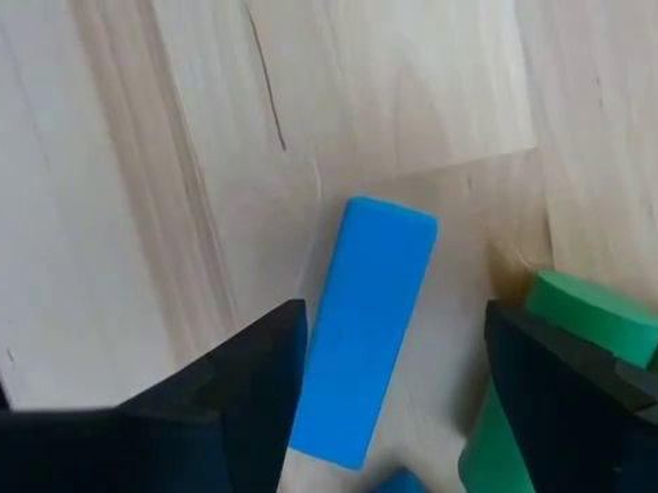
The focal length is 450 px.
Query: Which way should I slide the picture under the crop box to centre the green block at [594, 322], right or left?
Result: left
Query: A cursor meant for the blue bar was placed on the green block at [594, 322] by mistake. Which direction, as seen in this photo, corrects it: right or left?
Result: left
